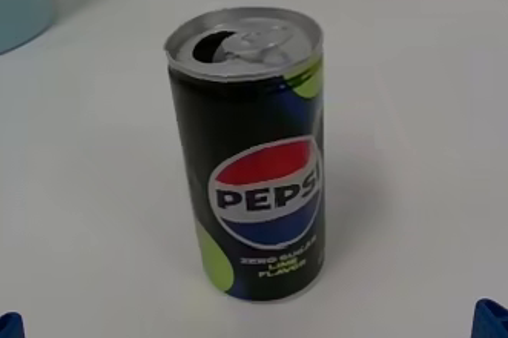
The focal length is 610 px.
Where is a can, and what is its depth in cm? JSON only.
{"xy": [247, 106], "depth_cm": 18.4}
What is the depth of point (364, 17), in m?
0.455
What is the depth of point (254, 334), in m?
0.227
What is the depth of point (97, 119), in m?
0.366
